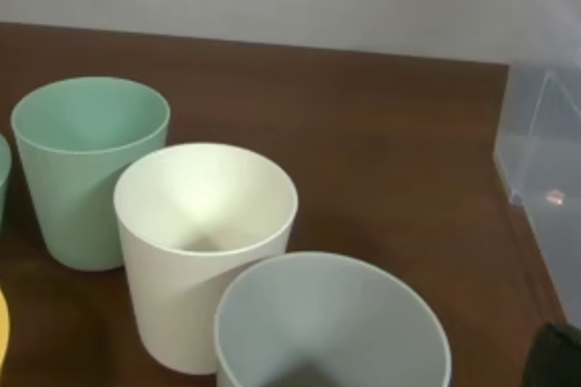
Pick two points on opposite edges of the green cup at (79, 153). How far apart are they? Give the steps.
Physical size ≈ 9.6 cm
Edges: (47, 246), (106, 78)
Size in pixels = √((106 - 47)² + (246 - 78)²) = 178 px
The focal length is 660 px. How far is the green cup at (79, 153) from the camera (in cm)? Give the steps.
Distance from the camera = focal length · physical size / size in pixels = 660 · 9.6 / 178 = 35.6 cm
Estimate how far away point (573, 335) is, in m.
0.09
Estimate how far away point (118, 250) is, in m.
0.34
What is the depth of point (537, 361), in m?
0.09
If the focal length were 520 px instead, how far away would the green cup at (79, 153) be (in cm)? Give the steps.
Distance from the camera = focal length · physical size / size in pixels = 520 · 9.6 / 178 = 28.0 cm
